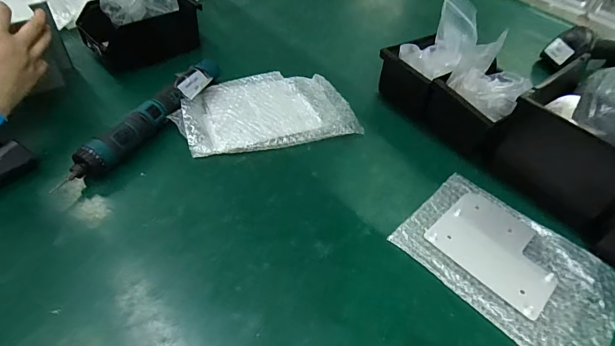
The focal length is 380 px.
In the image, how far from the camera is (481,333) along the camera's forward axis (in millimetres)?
366

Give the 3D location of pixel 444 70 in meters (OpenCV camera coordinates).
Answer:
(0.199, -0.148, 0.544)

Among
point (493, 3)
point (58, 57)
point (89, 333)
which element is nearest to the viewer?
point (89, 333)

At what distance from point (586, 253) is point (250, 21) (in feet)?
2.276

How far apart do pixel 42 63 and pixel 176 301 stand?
0.387 metres

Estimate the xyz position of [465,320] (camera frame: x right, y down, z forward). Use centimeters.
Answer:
(15.8, 14.7, 37.4)

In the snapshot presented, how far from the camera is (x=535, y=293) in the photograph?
0.397 meters

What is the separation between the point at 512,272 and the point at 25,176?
0.575 meters

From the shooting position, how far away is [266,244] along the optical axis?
1.395 feet

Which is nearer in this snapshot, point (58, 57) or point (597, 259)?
point (597, 259)

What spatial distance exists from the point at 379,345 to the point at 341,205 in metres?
0.171

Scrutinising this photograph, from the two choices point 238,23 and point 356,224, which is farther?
point 238,23

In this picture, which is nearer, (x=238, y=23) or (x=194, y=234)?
(x=194, y=234)

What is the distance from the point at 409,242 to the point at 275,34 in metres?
0.521

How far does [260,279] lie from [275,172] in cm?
15.6

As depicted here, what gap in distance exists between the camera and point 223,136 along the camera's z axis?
51.7cm

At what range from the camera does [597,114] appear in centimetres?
48.4

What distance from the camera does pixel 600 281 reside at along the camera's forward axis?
0.406m

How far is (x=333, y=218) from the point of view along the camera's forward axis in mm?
460

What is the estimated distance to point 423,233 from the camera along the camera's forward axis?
0.439 meters

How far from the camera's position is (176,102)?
533 mm

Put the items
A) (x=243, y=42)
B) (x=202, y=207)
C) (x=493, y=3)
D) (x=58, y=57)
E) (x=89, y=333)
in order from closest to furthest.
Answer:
(x=89, y=333) < (x=202, y=207) < (x=58, y=57) < (x=243, y=42) < (x=493, y=3)

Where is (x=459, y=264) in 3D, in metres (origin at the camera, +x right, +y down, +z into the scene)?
(0.169, 0.101, 0.416)
